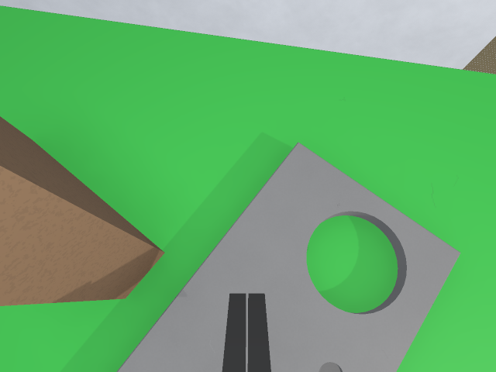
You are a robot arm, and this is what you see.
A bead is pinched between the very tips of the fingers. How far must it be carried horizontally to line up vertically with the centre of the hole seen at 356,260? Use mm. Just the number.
59
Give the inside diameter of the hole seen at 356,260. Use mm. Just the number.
49
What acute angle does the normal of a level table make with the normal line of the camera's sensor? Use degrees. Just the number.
18
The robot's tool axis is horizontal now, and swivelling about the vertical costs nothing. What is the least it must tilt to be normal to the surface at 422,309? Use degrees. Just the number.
90
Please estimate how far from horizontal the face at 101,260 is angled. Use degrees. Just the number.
90
